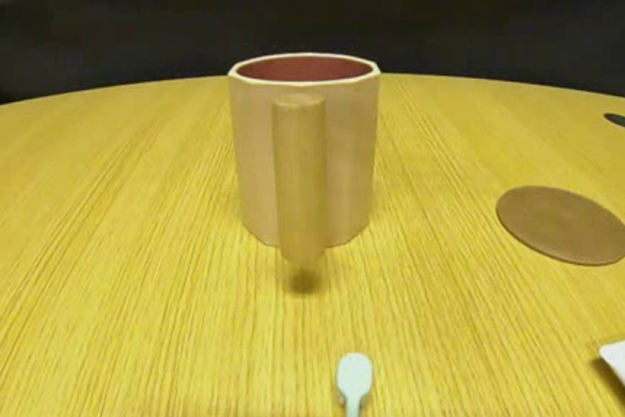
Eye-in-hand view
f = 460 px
Kindly provide the distance between the cup at (302,94) and the round brown coaster at (554,217). Answer in millimetres. Reply in plain English. Answer: Around 184 mm, point to point.
Find the true width of the cup. Answer in millimetres. Reply in plain English. Answer: Close to 66 mm.
Which object, the cup or the round brown coaster, has more distance to the camera? Reply in plain English. Answer: It's the round brown coaster.
